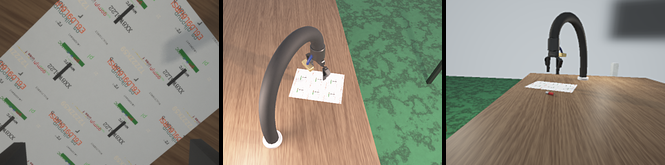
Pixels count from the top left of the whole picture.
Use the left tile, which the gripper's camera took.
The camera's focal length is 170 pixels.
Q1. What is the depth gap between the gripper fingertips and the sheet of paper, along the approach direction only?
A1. 8.8 cm

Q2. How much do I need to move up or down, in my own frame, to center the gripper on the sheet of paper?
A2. 3.5 cm up

